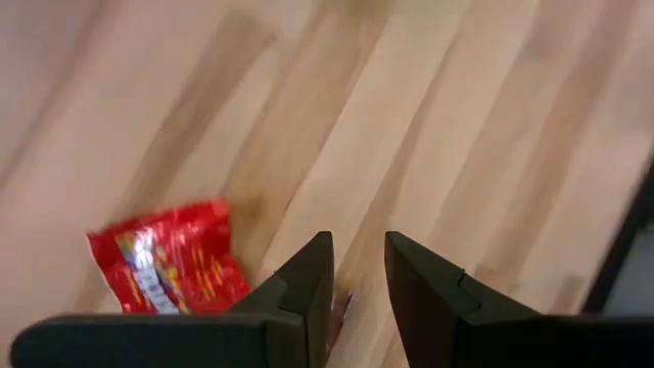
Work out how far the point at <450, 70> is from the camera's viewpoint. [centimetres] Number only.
21.3
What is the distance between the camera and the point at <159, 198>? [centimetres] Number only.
18.6
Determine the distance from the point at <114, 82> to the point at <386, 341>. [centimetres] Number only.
22.7
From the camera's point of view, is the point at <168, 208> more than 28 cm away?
no
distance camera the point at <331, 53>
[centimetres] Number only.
19.8
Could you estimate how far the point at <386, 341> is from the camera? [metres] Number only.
0.222
